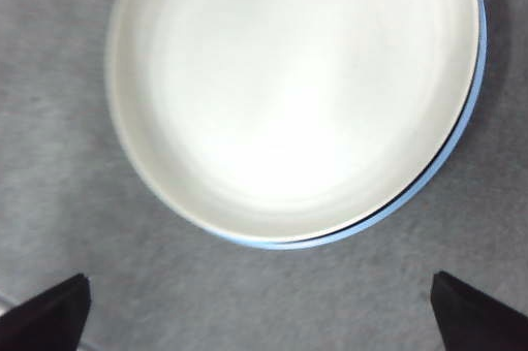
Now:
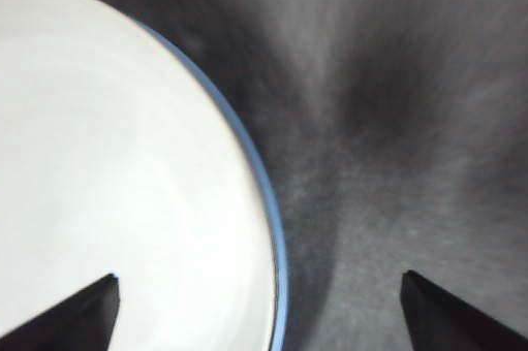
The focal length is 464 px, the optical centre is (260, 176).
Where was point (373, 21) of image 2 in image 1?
out of view
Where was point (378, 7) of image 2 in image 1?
out of view
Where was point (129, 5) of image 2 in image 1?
out of view
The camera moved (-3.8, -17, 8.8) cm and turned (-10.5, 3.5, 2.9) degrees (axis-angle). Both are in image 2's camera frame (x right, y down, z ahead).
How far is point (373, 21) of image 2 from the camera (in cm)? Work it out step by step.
In image 1: out of view, so can't triangulate
Depth by eye ≈ 15.5 cm
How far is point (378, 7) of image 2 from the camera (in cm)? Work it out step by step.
In image 1: out of view, so can't triangulate
Depth by eye ≈ 15.4 cm
